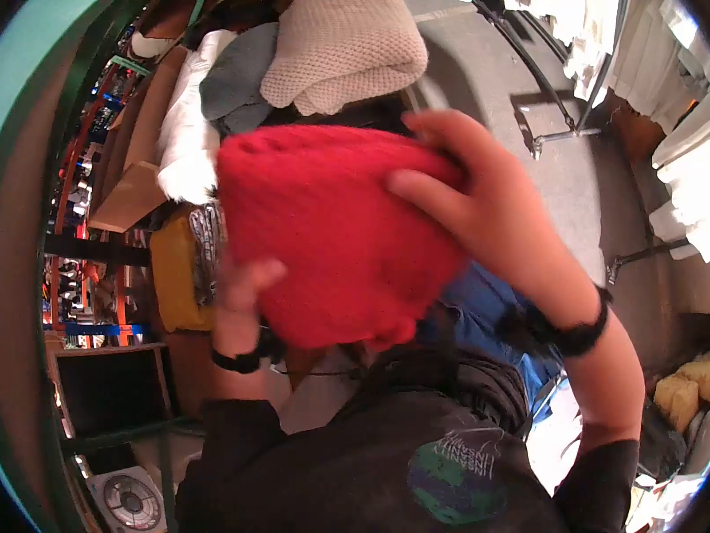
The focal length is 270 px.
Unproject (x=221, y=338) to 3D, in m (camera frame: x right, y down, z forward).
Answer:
(-0.163, 0.090, 0.298)

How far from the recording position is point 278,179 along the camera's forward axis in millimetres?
154

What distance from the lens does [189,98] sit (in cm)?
51.0

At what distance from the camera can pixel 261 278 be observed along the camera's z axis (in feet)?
0.75

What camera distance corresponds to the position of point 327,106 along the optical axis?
44.9 centimetres

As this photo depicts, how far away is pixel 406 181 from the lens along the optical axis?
0.16 meters

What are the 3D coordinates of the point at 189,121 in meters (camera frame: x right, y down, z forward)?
(-0.421, -0.364, 0.521)

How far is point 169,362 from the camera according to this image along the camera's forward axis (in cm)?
113.1

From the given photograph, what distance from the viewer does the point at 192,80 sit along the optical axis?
0.52m

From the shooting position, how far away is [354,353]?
69.1 cm

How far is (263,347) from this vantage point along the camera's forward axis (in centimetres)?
33.3
